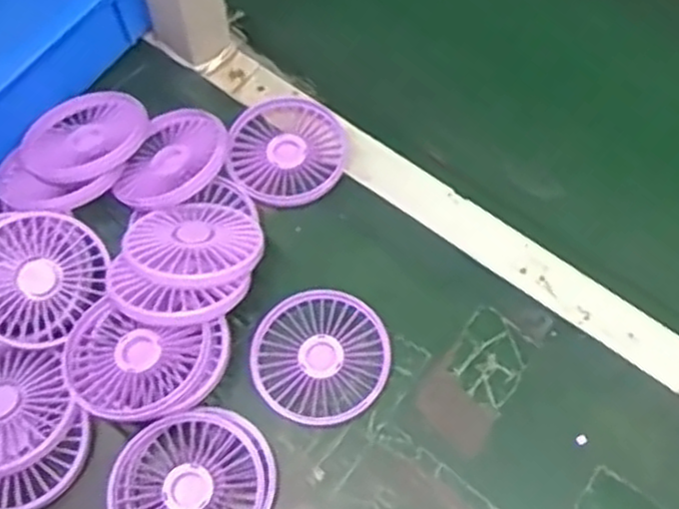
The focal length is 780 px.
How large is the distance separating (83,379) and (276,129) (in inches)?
8.76

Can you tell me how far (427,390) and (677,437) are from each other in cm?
15.8

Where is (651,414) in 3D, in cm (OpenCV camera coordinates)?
(19.6, 10.1, 48.0)

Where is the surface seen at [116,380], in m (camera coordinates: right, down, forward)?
(-0.137, 0.077, 0.484)

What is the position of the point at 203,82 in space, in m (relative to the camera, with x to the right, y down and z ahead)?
(-0.105, -0.134, 0.609)

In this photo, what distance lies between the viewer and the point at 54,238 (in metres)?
0.52

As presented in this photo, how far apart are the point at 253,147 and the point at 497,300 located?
0.21 m

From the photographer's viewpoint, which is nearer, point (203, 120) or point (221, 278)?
point (221, 278)

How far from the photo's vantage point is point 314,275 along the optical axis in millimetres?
537

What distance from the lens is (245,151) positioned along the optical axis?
568mm

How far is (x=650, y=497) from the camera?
1.532 feet

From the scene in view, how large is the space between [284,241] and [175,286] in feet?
0.30

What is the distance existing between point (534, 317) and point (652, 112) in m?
0.38

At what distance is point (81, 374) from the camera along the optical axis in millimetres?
487

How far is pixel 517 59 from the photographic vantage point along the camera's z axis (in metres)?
0.76

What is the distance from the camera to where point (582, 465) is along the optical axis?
1.566ft

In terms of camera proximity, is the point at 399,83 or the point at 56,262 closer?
the point at 56,262

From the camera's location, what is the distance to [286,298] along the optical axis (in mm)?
526

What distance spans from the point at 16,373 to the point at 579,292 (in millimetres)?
373

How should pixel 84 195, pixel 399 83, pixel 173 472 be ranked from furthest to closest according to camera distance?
1. pixel 399 83
2. pixel 84 195
3. pixel 173 472

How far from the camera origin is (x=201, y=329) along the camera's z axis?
476 mm

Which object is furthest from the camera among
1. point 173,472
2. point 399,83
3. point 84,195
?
point 399,83
